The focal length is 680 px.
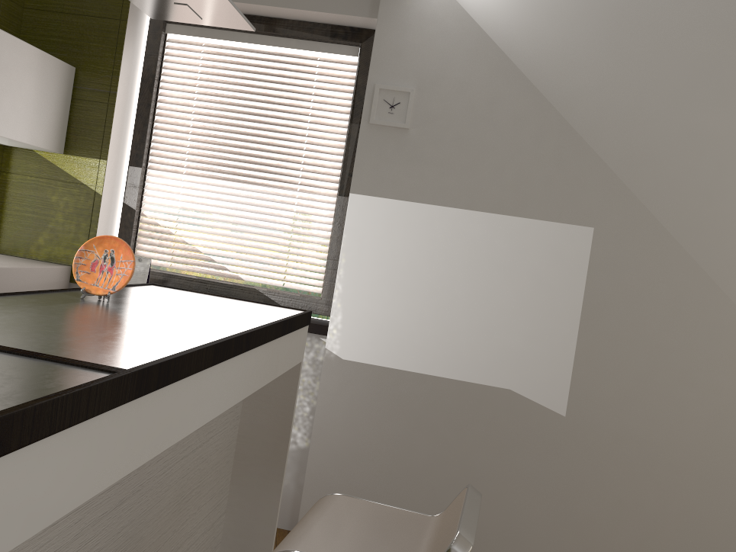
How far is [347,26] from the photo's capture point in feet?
11.0

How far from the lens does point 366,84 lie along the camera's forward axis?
334cm

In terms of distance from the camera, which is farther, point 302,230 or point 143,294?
point 302,230

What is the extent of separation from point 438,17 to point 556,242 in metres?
1.14

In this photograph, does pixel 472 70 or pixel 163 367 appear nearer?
pixel 163 367

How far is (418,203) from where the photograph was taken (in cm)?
305

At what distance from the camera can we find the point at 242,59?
13.0 meters

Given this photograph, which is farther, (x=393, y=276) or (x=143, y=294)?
(x=393, y=276)

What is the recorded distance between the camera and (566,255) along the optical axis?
117 inches

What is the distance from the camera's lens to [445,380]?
3053 millimetres

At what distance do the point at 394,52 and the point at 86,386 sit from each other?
2420 mm

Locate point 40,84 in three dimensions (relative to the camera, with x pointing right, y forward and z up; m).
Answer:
(-1.50, 3.10, 0.88)

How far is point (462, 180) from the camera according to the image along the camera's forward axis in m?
3.03

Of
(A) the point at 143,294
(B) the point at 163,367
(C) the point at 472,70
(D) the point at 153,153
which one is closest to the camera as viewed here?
(B) the point at 163,367

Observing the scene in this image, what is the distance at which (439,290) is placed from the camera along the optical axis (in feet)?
10.0

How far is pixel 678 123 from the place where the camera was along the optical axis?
2907 mm

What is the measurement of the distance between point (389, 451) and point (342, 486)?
0.27 meters

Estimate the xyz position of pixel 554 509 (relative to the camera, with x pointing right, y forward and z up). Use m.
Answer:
(0.83, 3.01, -1.04)

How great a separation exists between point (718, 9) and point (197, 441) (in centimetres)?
273

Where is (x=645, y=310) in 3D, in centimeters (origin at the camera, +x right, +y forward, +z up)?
(121, 294, -15)

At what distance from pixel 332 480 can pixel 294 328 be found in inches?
43.6

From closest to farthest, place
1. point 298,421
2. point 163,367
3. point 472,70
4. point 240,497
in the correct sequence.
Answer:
point 163,367, point 240,497, point 472,70, point 298,421

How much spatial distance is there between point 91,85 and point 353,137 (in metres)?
1.33
